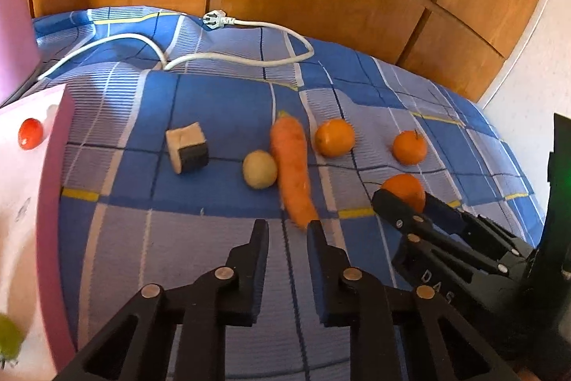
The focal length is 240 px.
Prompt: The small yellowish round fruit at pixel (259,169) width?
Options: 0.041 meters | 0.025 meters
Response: 0.025 meters

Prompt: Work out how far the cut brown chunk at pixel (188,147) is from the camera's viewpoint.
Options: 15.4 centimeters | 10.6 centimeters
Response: 15.4 centimeters

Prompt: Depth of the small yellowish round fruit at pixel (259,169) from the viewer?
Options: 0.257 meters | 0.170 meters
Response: 0.170 meters

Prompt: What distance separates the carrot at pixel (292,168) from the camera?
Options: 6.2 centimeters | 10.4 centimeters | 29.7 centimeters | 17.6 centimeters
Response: 17.6 centimeters

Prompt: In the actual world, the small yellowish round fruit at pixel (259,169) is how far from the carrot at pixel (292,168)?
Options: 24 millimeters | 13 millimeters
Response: 24 millimeters

